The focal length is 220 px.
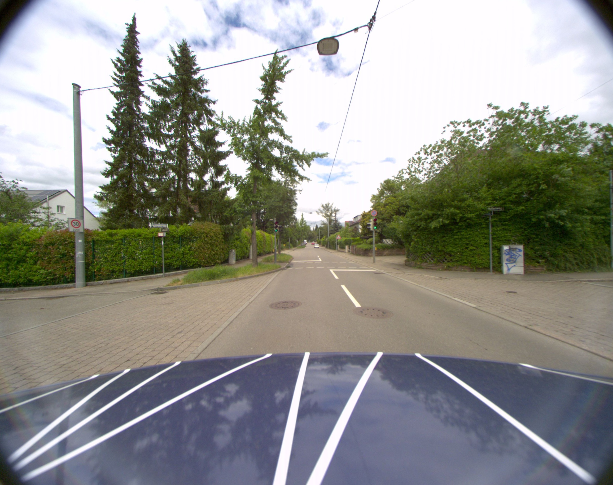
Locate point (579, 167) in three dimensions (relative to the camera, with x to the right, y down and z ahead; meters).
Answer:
(9.10, -2.59, 7.21)

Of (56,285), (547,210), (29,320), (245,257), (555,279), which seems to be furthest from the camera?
(245,257)

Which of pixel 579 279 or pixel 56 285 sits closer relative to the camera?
pixel 579 279

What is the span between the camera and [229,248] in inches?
627

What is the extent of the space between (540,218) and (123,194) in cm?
1940

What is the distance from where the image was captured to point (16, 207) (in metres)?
12.6

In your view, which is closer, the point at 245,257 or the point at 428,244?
the point at 428,244

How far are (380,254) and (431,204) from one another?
12.1 metres

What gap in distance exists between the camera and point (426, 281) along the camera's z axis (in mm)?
9059

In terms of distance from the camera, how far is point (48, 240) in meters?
9.95

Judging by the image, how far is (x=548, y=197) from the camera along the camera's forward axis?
25.3 ft

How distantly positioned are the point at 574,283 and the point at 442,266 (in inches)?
159

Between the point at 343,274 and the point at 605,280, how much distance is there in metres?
9.19

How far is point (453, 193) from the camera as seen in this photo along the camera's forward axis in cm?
954

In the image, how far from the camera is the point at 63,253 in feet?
32.1

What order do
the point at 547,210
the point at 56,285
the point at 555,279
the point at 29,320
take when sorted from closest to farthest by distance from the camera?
the point at 29,320 < the point at 555,279 < the point at 547,210 < the point at 56,285

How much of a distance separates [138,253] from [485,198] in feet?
52.1

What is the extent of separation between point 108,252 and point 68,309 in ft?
13.9

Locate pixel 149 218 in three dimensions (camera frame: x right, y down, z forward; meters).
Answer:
(-10.10, -1.69, 13.73)

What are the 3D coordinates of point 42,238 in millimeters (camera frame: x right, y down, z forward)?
(-12503, -285, 10149)

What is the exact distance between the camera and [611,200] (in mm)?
8034

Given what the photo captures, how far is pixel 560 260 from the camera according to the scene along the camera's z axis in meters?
8.26

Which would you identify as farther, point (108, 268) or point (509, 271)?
point (108, 268)
